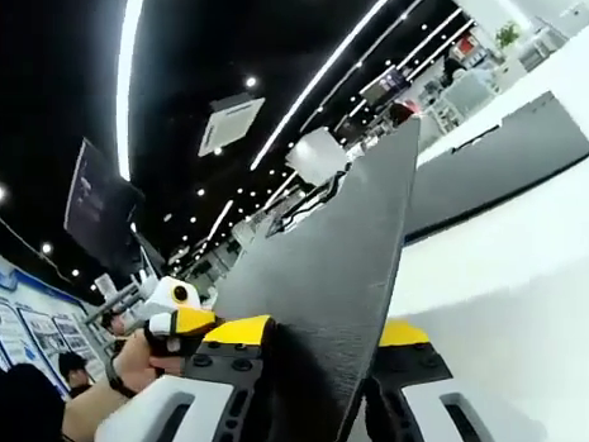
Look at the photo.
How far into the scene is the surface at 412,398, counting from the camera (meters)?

0.055 meters, roughly.

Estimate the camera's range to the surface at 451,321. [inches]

4.5 inches or so.

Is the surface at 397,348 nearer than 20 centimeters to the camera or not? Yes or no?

Yes.

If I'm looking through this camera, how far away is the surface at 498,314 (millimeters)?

The camera is 89 millimeters from the surface at 498,314.

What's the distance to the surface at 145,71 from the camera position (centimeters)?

I'd say 201.7 centimeters.

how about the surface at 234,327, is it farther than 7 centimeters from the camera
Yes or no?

Yes.

